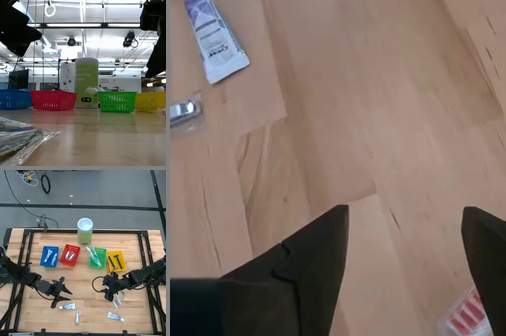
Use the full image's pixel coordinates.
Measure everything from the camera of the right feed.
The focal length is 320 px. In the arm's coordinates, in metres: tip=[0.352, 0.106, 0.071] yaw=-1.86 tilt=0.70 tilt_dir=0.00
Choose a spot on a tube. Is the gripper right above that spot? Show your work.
Tube: pixel (215, 31)
Spot straight below the gripper: (432, 236)
Gap right in the picture ≈ -0.167 m
Gap up in the picture ≈ 0.165 m
Picture right, in the arm's axes = (cos(yaw), sin(yaw)) = (cos(-1.86), sin(-1.86)) = (-0.285, -0.958)
Picture up, in the arm's axes = (-sin(yaw), cos(yaw)) = (0.958, -0.285)
Move = gap right × picture right + gap up × picture up = -0.167 × (-0.285, -0.958) + 0.165 × (0.958, -0.285) = (0.206, 0.113) m
Goal = tip + move = (0.352, 0.106) + (0.206, 0.113) = (0.558, 0.219) m
Distance to move = √(0.206² + 0.113²) = 0.235 m
Lined up (within 0.02 m)? 0.235 ≥ 0.02, so no
